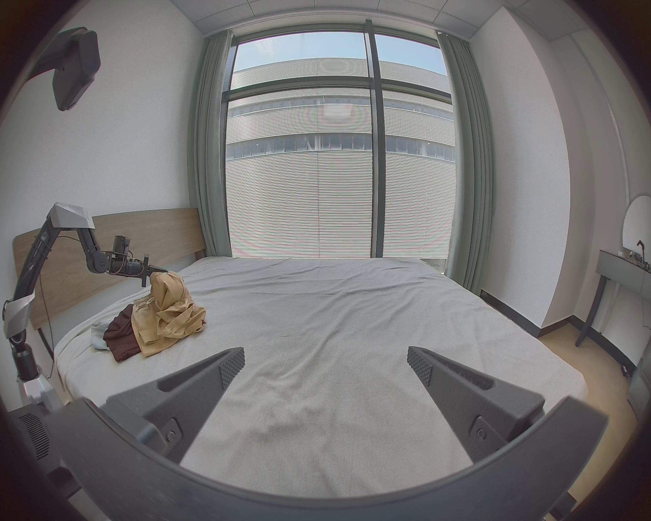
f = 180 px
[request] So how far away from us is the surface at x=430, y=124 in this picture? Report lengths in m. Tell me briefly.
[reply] I'd say 1.211 m.
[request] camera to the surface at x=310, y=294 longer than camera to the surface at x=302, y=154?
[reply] nope
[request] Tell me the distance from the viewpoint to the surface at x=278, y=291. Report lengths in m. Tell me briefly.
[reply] I'd say 0.862 m.
